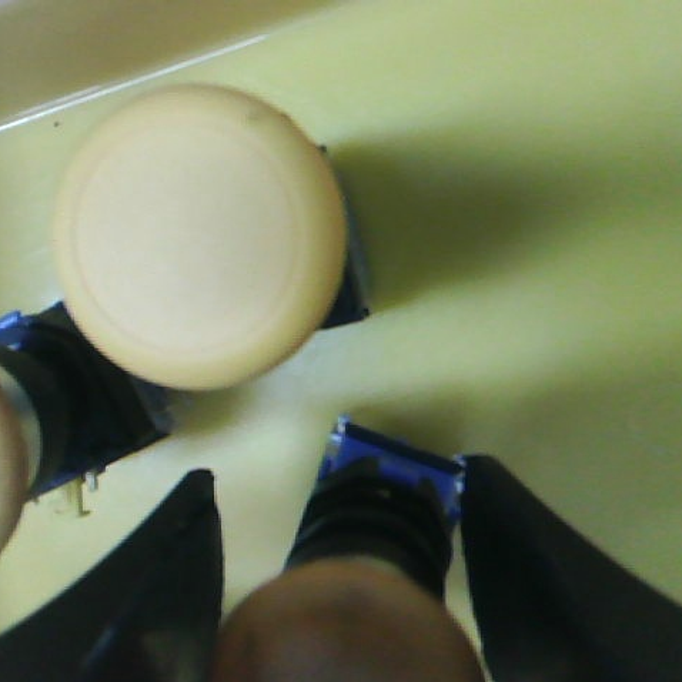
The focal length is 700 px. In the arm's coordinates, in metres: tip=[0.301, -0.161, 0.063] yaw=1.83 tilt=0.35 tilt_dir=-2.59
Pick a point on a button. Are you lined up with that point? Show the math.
Button: at (353, 621)
Spot straight below the gripper: (351, 518)
Gap right in the image ≈ 0.003 m
Gap up in the image ≈ 0.000 m
Image right, in the arm's axes = (cos(yaw), sin(yaw)) = (cos(1.83), sin(1.83)) = (-0.256, 0.967)
Image up, in the arm's axes = (-sin(yaw), cos(yaw)) = (-0.967, -0.256)
Move = gap right × image right + gap up × image up = 0.003 × (-0.256, 0.967) + 0.000 × (-0.967, -0.256) = (-0.001, 0.003) m
New position = tip + move = (0.301, -0.161) + (-0.001, 0.003) = (0.300, -0.158) m
Length of the move = √((-0.001)² + 0.003²) = 0.003 m
Lined up (within 0.02 m)? 0.003 < 0.02, so yes
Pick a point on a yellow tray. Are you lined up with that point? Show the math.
Yellow tray: at (595, 214)
Spot straight below the gripper: (351, 518)
Gap right in the image ≈ 0.051 m
Gap up in the image ≈ 0.055 m
Image right, in the arm's axes = (cos(yaw), sin(yaw)) = (cos(1.83), sin(1.83)) = (-0.256, 0.967)
Image up, in the arm's axes = (-sin(yaw), cos(yaw)) = (-0.967, -0.256)
Move = gap right × image right + gap up × image up = 0.051 × (-0.256, 0.967) + 0.055 × (-0.967, -0.256) = (-0.066, 0.035) m
New position = tip + move = (0.301, -0.161) + (-0.066, 0.035) = (0.235, -0.126) m
Length of the move = √((-0.066)² + 0.035²) = 0.075 m
Lined up (within 0.02 m)? 0.075 ≥ 0.02, so no
